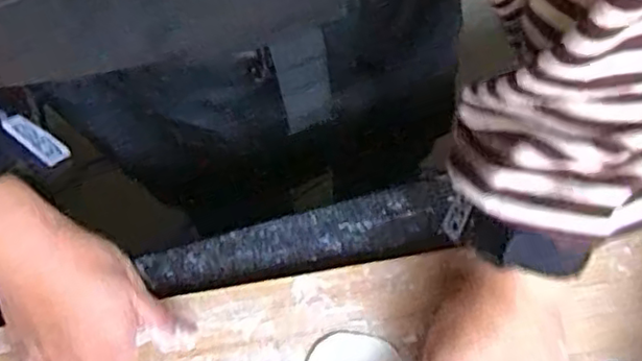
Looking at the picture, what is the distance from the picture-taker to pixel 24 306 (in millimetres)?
420

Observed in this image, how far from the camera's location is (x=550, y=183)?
0.32 metres

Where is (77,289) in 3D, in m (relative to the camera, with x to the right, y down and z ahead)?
(-0.138, 0.062, 0.421)

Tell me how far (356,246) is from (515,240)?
0.556 feet

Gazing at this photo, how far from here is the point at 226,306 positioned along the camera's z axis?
483mm

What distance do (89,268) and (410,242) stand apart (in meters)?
0.21

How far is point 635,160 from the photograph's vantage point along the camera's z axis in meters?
0.31

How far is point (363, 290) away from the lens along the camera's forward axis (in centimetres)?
47.4

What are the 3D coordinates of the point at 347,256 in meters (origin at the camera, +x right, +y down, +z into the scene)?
(0.023, 0.054, 0.498)

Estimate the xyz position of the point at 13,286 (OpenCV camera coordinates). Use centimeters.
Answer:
(-17.2, 5.8, 41.5)

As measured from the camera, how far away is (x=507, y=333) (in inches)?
15.21

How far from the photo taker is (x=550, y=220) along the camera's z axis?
0.32 metres

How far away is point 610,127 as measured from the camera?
30.0 centimetres

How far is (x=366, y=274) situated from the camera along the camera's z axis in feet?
1.56

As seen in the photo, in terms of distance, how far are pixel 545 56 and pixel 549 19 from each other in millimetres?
38
